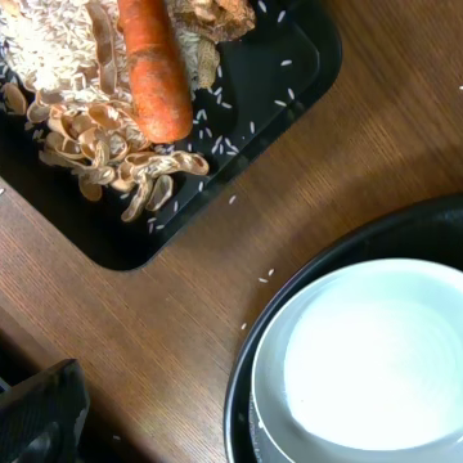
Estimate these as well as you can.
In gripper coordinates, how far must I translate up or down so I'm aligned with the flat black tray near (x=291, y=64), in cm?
Go 5.3 cm up.

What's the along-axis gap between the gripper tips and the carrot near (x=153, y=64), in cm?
Around 16.2 cm to go.

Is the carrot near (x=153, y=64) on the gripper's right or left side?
My answer: left.

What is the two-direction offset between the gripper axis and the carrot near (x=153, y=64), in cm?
The gripper should go 7.2 cm left and 5.5 cm up.

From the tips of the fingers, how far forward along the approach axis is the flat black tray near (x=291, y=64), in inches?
Still 7.6 in.

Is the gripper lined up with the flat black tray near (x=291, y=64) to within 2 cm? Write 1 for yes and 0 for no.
0

